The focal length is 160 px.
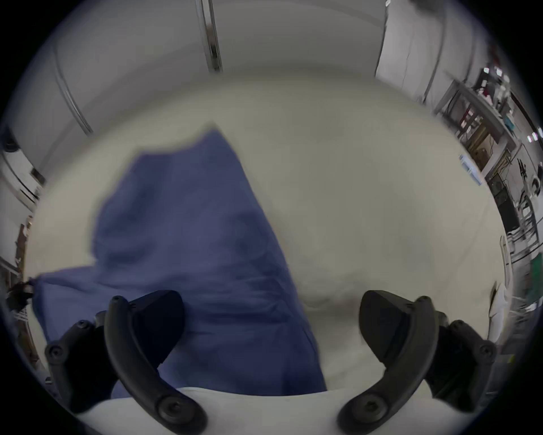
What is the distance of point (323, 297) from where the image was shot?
0.08m

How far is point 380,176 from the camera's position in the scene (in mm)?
119

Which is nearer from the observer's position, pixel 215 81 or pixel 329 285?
pixel 329 285

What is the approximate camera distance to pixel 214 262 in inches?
3.44

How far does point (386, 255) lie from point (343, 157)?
0.09 m

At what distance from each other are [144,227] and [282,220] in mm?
102

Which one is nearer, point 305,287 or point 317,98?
point 305,287

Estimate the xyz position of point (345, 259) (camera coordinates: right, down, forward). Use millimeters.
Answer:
(45, 26, 91)

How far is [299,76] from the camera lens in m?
0.21

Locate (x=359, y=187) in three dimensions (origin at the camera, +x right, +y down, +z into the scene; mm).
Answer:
(69, -24, 113)

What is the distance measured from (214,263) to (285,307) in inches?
1.86

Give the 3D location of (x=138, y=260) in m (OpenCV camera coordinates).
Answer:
(-0.097, 0.031, 0.088)

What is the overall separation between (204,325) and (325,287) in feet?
0.24

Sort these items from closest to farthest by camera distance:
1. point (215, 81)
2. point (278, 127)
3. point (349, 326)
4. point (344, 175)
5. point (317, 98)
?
point (349, 326), point (344, 175), point (278, 127), point (317, 98), point (215, 81)

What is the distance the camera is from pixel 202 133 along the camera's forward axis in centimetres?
13.9

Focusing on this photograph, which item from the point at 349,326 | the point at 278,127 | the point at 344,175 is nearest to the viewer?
the point at 349,326

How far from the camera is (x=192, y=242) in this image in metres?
0.09

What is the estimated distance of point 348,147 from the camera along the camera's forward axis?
132 millimetres

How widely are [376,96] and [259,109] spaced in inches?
9.28

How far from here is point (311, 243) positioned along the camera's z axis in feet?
0.31

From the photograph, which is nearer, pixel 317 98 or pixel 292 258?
pixel 292 258

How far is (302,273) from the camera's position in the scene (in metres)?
0.09

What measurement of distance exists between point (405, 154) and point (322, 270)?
6.76 inches
